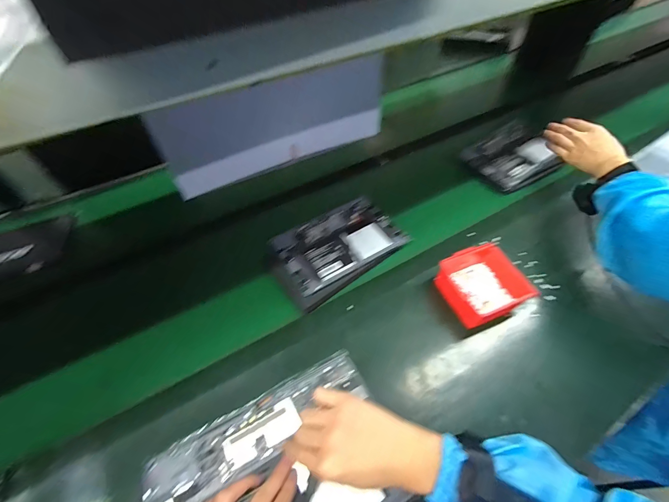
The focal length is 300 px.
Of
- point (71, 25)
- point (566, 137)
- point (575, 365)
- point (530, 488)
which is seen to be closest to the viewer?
point (71, 25)

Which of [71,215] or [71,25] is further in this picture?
[71,215]

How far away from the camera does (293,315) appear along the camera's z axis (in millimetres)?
557

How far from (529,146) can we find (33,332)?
127.8cm

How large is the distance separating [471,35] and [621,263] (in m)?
1.322

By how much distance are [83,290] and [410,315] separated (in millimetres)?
737

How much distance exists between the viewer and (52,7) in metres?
0.134

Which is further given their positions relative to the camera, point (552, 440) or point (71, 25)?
point (552, 440)

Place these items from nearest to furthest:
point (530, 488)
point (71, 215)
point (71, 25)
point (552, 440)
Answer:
point (71, 25), point (530, 488), point (552, 440), point (71, 215)

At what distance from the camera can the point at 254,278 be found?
24.19 inches

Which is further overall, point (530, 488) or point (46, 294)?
point (46, 294)

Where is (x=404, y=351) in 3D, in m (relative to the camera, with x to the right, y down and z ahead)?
(0.122, 0.174, 0.519)

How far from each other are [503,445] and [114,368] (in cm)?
64.0

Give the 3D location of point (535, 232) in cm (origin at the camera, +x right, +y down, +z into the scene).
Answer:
(45.3, -4.2, 67.4)

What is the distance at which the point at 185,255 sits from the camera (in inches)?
32.97

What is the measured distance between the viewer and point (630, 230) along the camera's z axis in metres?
0.488

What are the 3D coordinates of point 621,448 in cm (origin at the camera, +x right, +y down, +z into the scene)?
(60.4, 41.6, 62.7)

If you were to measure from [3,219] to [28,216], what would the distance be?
0.059m

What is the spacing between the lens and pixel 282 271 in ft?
1.966

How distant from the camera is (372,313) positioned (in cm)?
55.8

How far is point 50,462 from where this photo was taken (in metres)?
0.445

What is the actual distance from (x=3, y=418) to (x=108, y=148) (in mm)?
726

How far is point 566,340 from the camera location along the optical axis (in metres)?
0.604
